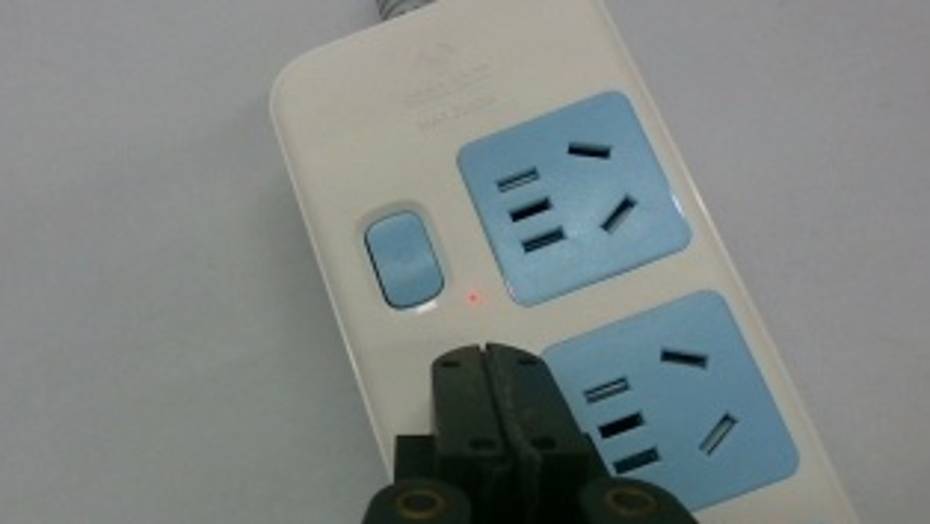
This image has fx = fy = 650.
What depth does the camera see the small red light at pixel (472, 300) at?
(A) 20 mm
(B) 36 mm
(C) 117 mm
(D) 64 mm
(C) 117 mm
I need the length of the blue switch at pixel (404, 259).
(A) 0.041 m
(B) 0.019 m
(B) 0.019 m
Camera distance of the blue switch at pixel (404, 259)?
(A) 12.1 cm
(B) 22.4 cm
(A) 12.1 cm
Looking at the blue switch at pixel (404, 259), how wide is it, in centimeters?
1.2 cm
